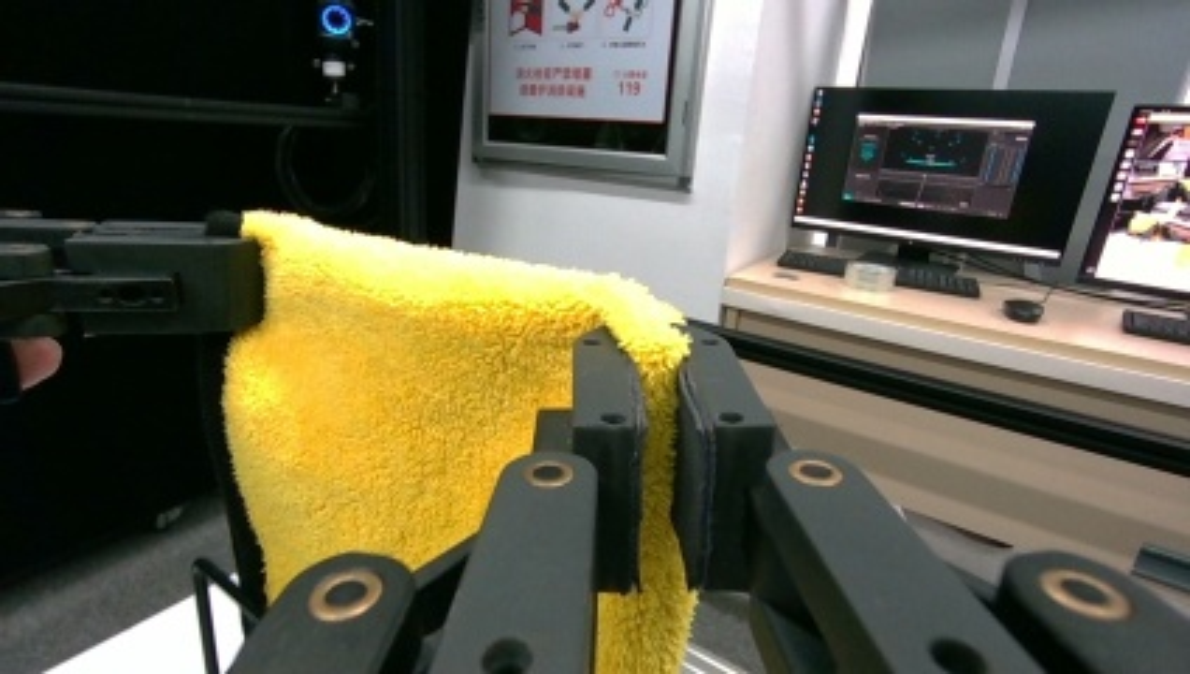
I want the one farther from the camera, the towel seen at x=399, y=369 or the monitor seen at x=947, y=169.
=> The monitor.
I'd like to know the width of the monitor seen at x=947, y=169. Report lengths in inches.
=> 13.9 inches.
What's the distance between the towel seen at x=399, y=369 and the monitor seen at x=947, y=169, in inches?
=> 61.9 inches.
